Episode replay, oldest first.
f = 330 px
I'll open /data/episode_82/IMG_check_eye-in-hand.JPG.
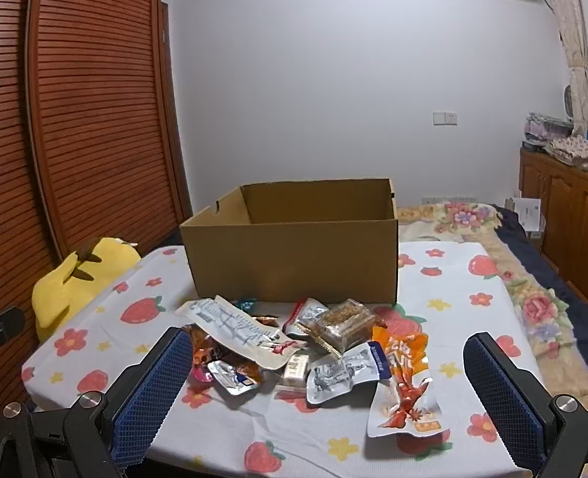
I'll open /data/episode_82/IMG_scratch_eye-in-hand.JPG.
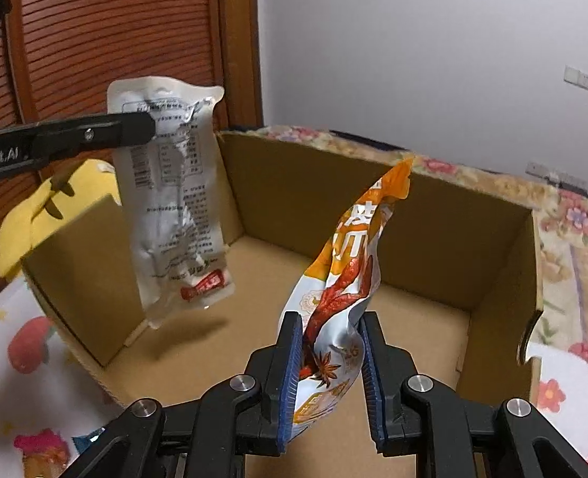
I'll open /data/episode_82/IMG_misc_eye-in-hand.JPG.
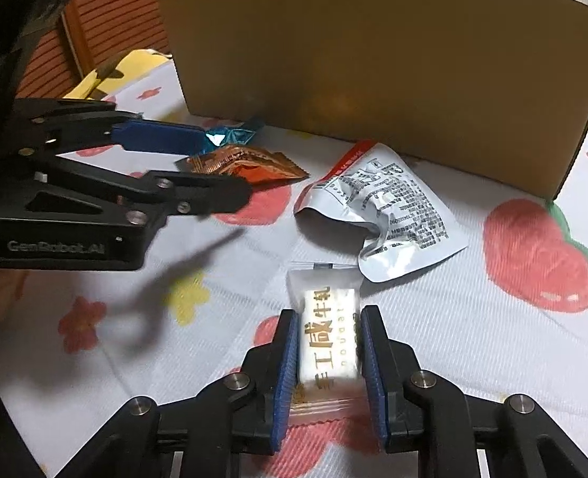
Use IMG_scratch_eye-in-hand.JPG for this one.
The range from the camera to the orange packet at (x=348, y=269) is 5 inches.
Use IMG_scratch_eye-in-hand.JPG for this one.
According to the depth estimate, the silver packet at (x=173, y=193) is 8 inches from the camera.
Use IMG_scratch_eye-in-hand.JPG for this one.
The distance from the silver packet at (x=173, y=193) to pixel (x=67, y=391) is 9 inches.
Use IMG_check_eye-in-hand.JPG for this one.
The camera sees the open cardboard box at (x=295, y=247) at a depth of 17 inches.
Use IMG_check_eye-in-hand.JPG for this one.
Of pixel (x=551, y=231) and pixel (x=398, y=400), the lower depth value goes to pixel (x=398, y=400).
